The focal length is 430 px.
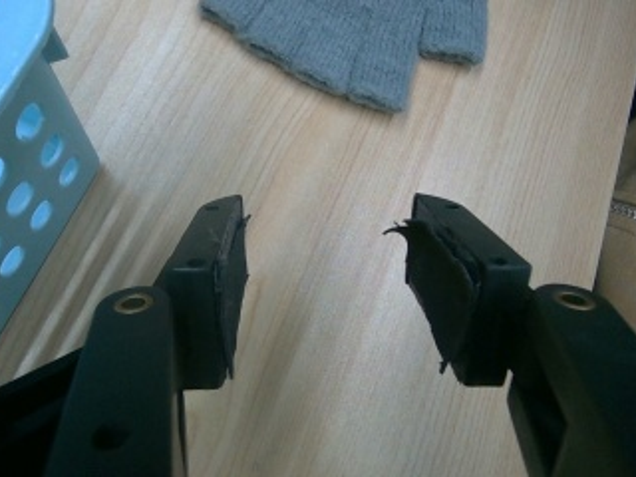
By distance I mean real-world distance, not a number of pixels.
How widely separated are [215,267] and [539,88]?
0.602ft

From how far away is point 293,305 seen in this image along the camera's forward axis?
0.153 meters

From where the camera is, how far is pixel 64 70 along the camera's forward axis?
0.156 metres

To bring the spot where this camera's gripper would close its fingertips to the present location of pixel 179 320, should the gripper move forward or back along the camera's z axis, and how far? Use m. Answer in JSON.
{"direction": "back", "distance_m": 0.029}

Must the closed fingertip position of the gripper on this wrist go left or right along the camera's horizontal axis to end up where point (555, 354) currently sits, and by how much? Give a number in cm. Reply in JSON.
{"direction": "right", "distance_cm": 3.5}

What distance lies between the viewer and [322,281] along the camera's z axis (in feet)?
0.514

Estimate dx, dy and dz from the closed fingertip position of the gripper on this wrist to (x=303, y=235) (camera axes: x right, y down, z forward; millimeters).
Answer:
(-6, 3, 52)

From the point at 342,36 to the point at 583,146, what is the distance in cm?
11.6

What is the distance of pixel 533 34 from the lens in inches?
8.09

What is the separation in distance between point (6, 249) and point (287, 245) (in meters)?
0.085

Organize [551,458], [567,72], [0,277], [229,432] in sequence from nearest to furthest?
[551,458] < [0,277] < [229,432] < [567,72]

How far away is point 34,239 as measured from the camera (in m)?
0.125

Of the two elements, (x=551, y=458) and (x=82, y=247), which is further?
(x=82, y=247)

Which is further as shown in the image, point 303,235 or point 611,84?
point 611,84

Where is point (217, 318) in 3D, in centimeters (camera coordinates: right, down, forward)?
(-1.9, 1.5, 7.9)

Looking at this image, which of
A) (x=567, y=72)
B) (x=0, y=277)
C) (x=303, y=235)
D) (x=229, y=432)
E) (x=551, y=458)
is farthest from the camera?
(x=567, y=72)

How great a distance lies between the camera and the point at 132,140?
155 millimetres

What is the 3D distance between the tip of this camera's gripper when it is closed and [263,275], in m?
0.052

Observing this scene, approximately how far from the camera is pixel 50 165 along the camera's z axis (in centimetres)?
11.5

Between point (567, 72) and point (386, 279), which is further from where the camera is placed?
point (567, 72)

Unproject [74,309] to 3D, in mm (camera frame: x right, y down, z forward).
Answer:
(-80, 23, 138)

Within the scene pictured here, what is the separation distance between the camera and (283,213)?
16.0cm

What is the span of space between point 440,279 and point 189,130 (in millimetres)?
113

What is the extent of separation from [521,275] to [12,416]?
0.278ft

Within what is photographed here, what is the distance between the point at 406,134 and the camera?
0.586 ft

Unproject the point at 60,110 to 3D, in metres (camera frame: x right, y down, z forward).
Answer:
(-0.067, -0.033, 0.109)

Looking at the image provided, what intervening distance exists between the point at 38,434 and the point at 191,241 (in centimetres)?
4.1
